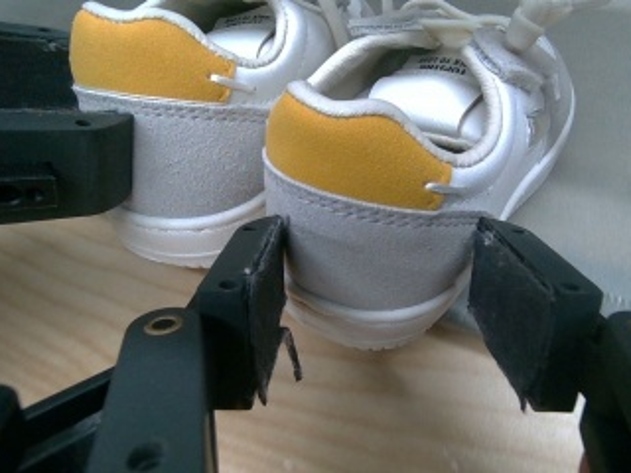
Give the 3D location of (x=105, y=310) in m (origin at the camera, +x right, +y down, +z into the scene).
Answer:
(-0.074, 0.026, 0.156)

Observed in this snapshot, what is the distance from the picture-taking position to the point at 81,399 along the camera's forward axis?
68 millimetres

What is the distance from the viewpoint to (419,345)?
5.31 inches

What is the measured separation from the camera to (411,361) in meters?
0.133

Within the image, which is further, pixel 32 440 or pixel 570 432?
pixel 570 432

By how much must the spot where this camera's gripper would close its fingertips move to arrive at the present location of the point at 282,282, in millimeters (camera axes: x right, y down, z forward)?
(-23, 4, -17)

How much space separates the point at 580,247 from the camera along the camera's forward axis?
0.472 feet

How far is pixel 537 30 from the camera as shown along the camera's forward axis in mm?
88

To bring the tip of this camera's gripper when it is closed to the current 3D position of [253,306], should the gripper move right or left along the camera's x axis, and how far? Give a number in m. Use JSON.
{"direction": "left", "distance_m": 0.026}

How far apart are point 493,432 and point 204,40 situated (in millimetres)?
127

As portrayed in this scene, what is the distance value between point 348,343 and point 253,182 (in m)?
0.047

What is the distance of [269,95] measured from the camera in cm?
9.5

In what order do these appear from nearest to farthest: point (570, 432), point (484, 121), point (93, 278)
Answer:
point (484, 121) < point (570, 432) < point (93, 278)

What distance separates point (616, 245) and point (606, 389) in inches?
4.08

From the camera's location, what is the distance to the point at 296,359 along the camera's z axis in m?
0.136

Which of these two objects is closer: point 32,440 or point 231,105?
point 32,440

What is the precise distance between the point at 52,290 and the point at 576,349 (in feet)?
0.556

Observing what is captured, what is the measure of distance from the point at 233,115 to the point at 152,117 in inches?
0.92

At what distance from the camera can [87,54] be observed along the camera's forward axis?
0.340ft

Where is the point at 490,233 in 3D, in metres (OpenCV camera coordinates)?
(0.035, -0.001, 0.085)

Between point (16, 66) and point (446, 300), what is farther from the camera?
point (16, 66)

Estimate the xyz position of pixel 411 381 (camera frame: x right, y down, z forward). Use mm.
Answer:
(29, 44, 129)

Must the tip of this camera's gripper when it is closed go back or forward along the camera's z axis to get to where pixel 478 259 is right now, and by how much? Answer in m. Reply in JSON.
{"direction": "back", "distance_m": 0.022}

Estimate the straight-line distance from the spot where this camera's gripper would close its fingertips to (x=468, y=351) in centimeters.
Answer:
4.8

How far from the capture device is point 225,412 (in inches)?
5.20

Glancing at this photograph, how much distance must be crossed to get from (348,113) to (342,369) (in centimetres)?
8.8

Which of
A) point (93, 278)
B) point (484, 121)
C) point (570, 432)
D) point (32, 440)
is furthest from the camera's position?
point (93, 278)
